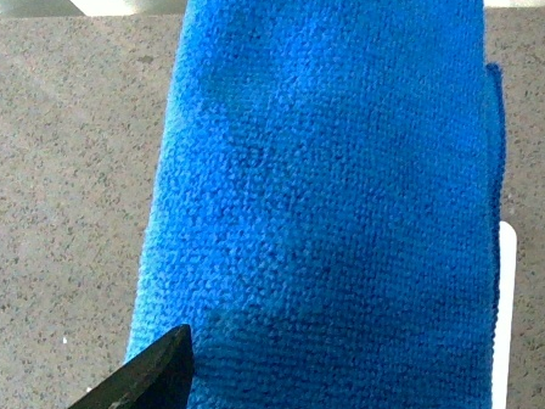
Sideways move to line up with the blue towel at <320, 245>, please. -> left by 1.3 centimeters
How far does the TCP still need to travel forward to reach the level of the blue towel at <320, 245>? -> 1.5 centimeters
